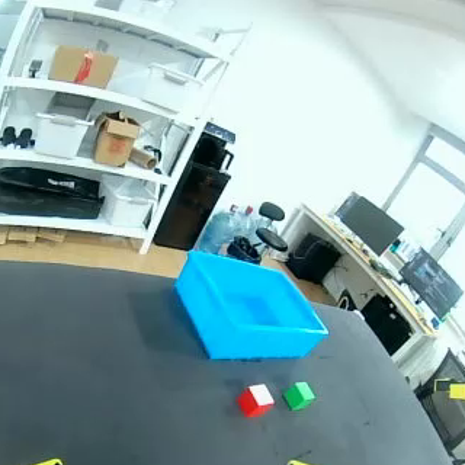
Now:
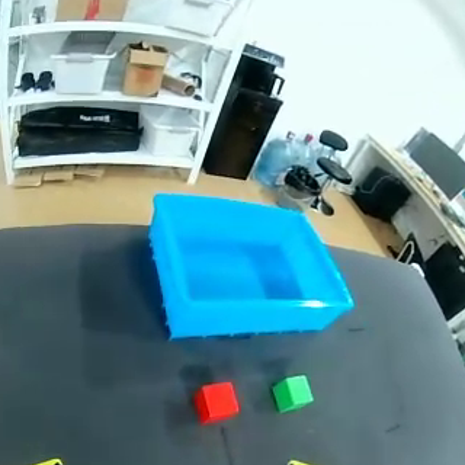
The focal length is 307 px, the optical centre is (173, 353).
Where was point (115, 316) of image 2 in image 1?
[166, 340]
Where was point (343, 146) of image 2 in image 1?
[280, 216]
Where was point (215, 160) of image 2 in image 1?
[165, 232]
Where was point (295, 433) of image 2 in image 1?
[306, 424]
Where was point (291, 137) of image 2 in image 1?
[234, 209]
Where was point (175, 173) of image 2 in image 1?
[127, 243]
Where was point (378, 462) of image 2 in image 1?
[363, 446]
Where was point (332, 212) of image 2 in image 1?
hidden
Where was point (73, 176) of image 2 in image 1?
[35, 239]
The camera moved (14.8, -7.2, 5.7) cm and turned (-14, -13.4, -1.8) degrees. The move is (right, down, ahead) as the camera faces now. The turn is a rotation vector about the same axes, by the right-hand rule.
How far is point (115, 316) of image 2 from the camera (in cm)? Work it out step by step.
In image 1: (166, 340)
Lens distortion: small
Corrected for the turn = (166, 340) rotated by (14, 13.4, 1.8) degrees = (242, 262)
Shift in x = 242 - 115 = 127 px
Pixels from centre = 242 - 173 = 69 px
Depth = (focal length · move right - pixels from centre · move ahead) / shift = (307 · 14.8 - 69 · 5.7) / 127 = (4543.6 - 393.3) / 127 = 4150.3 / 127 = 32.7 cm
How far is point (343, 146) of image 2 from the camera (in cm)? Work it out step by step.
In image 1: (280, 216)
Lens distortion: too large to triangulate
Depth by eye ≈ 157.2 cm
